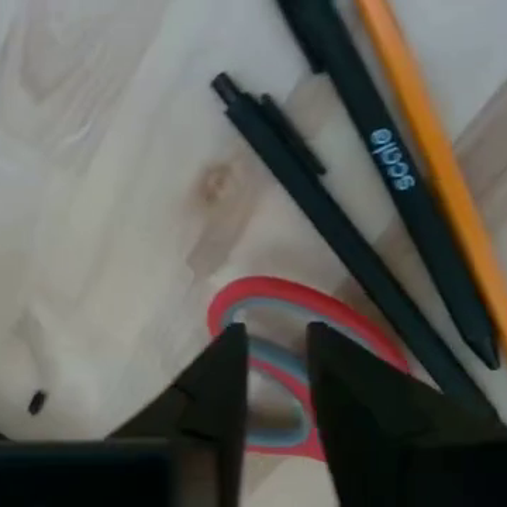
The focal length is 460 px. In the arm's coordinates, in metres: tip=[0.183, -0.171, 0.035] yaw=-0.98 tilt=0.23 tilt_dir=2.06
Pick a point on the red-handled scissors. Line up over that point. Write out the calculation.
Red-handled scissors: pixel (257, 290)
Going straight down, the gripper lands at: (292, 270)
Gap right in the picture ≈ -0.012 m
Gap up in the picture ≈ -0.007 m
Picture right, in the arm's axes = (cos(yaw), sin(yaw)) = (cos(-0.98), sin(-0.98)) = (0.557, -0.830)
Picture up, in the arm's axes = (-sin(yaw), cos(yaw)) = (0.830, 0.557)
Move = gap right * picture right + gap up * picture up = -0.012 * (0.557, -0.830) + (-0.007) * (0.830, 0.557) = (-0.012, 0.006) m
Target = tip + move = (0.183, -0.171) + (-0.012, 0.006) = (0.171, -0.165) m
Distance to move = sqrt((-0.012)^2 + 0.006^2) = 0.013 m
Lined up already (within 0.02 m)? 0.013 < 0.02, so yes
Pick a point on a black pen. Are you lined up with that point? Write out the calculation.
Black pen: pixel (269, 133)
Going straight down, the gripper lands at: (292, 270)
Gap right in the picture ≈ -0.008 m
Gap up in the picture ≈ 0.045 m
Picture right, in the arm's axes = (cos(yaw), sin(yaw)) = (cos(-0.98), sin(-0.98)) = (0.557, -0.830)
Picture up, in the arm's axes = (-sin(yaw), cos(yaw)) = (0.830, 0.557)
Move = gap right * picture right + gap up * picture up = -0.008 * (0.557, -0.830) + 0.045 * (0.830, 0.557) = (0.033, 0.032) m
Target = tip + move = (0.183, -0.171) + (0.033, 0.032) = (0.216, -0.139) m
Distance to move = sqrt(0.033^2 + 0.032^2) = 0.046 m
Lined up (within 0.02 m)? 0.046 >= 0.02, so no
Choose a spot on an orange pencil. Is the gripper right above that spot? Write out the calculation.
Orange pencil: pixel (387, 40)
Going straight down, the gripper lands at: (292, 270)
Gap right in the picture ≈ 0.024 m
Gap up in the picture ≈ 0.070 m
Picture right, in the arm's axes = (cos(yaw), sin(yaw)) = (cos(-0.98), sin(-0.98)) = (0.557, -0.830)
Picture up, in the arm's axes = (-sin(yaw), cos(yaw)) = (0.830, 0.557)
Move = gap right * picture right + gap up * picture up = 0.024 * (0.557, -0.830) + 0.070 * (0.830, 0.557) = (0.071, 0.019) m
Target = tip + move = (0.183, -0.171) + (0.071, 0.019) = (0.254, -0.152) m
Distance to move = sqrt(0.071^2 + 0.019^2) = 0.073 m
Lined up (within 0.02 m)? 0.073 >= 0.02, so no
